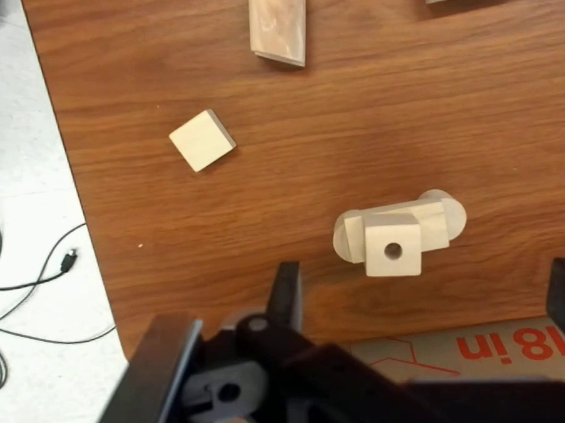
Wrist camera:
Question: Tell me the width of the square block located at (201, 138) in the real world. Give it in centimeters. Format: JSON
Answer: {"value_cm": 3.3}

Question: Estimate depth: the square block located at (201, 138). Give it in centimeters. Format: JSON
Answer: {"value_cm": 29.4}

